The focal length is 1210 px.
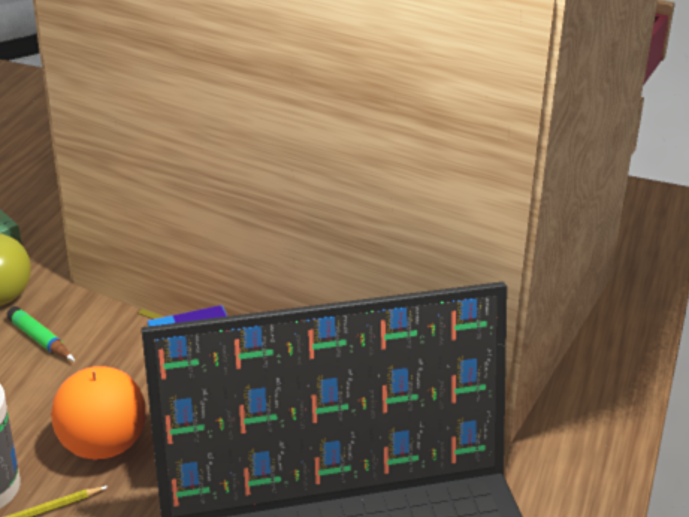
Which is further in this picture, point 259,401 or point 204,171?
point 204,171

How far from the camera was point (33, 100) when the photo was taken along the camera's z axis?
1.66 meters

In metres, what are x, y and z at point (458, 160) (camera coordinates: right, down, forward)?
(0.093, -0.080, 0.989)

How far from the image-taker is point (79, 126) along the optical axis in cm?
118.7

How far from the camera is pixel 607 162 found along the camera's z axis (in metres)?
1.16

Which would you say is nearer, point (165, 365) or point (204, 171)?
point (165, 365)

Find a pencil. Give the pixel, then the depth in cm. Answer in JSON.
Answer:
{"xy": [33, 511], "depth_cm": 104.4}

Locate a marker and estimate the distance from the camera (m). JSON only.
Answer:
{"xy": [38, 332], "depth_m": 1.228}

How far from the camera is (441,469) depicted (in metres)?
1.07

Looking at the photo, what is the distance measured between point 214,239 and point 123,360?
0.16 meters

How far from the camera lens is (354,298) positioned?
1.13 metres

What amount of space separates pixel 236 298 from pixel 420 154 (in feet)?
0.95

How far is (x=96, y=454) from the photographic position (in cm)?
107.5

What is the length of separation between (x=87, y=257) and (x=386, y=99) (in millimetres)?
444

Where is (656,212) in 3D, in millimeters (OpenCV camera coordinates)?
(375, -55, 1454)

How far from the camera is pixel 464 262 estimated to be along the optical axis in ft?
3.42

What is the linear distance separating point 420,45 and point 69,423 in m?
0.45

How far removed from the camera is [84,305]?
129.0 cm
